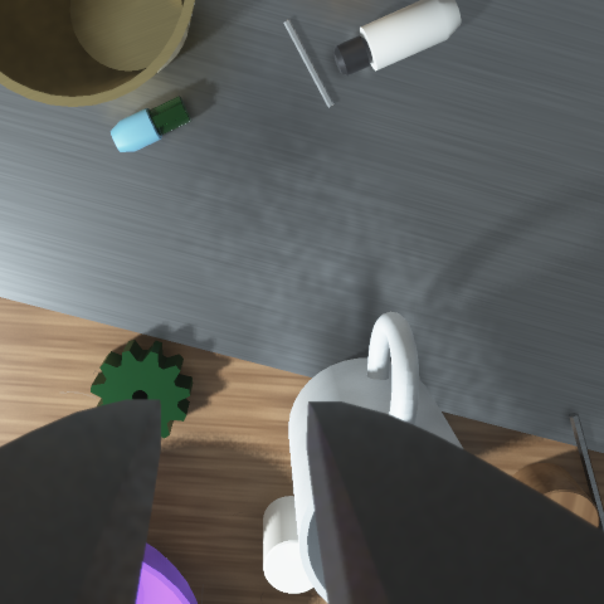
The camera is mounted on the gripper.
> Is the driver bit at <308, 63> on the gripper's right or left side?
right
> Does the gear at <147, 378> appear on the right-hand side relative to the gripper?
no
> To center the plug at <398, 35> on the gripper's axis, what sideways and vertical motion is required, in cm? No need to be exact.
right: 7, then up: 8
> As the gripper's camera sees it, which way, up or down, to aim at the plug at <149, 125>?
up
